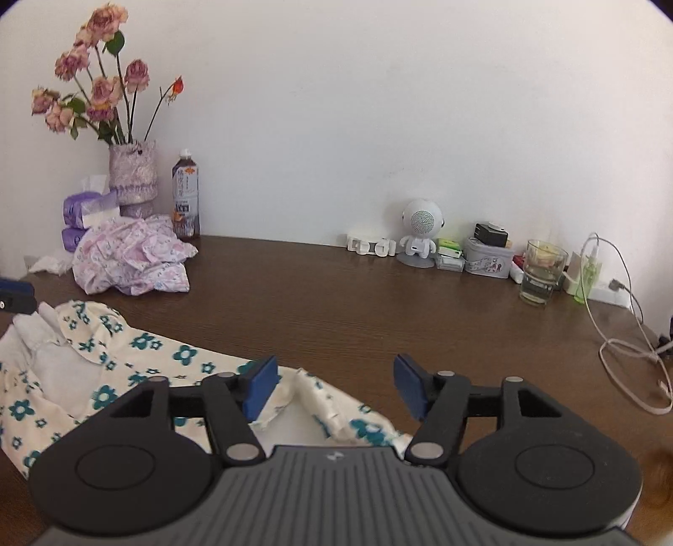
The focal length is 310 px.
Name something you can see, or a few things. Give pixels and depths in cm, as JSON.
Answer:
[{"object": "vase", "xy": [133, 174], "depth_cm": 58.6}]

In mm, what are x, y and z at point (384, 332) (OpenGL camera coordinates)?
(63, -62, -401)

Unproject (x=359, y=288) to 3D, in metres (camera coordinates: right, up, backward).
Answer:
(0.037, -0.007, -0.512)

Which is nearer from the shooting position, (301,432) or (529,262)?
(301,432)

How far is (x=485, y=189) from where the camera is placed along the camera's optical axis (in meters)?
0.615

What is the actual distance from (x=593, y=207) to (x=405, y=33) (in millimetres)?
610

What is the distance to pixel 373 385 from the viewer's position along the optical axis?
0.308 m

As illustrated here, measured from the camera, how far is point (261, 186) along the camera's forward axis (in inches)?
26.49

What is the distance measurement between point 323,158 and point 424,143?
217mm

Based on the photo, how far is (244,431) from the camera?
0.208 ft

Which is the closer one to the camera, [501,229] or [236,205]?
[501,229]

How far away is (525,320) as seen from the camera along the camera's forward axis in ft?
1.473

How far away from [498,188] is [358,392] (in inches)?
22.09

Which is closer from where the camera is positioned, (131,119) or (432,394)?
(432,394)

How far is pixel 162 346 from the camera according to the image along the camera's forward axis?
0.316 metres

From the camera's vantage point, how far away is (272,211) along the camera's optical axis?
694 millimetres

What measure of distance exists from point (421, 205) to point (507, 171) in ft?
0.746

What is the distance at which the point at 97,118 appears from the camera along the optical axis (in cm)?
45.2
